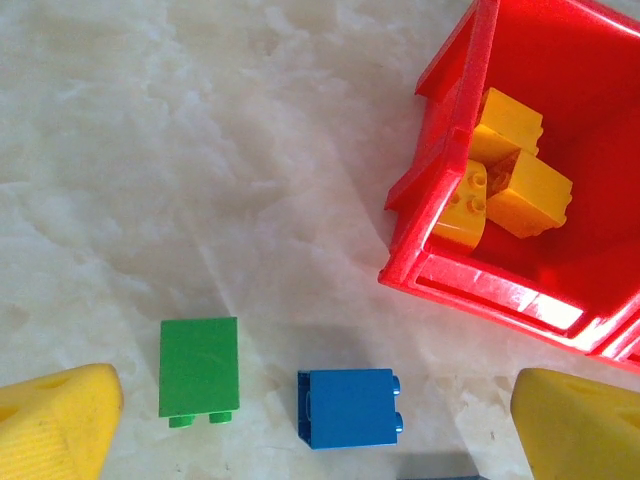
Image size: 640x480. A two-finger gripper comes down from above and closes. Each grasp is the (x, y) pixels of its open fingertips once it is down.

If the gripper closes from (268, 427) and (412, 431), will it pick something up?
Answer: Yes

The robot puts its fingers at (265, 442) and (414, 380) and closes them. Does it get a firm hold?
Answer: Yes

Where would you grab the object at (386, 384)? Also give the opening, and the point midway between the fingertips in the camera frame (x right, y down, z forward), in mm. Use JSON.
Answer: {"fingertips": [[342, 346], [344, 461]], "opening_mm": 53, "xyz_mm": [15, 78, 192]}

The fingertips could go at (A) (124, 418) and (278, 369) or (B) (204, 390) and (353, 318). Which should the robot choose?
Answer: A

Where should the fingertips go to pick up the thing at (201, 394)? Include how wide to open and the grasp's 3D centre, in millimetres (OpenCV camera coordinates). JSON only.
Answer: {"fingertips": [[141, 373], [261, 366]], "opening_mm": 54, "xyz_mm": [-52, 59, 183]}

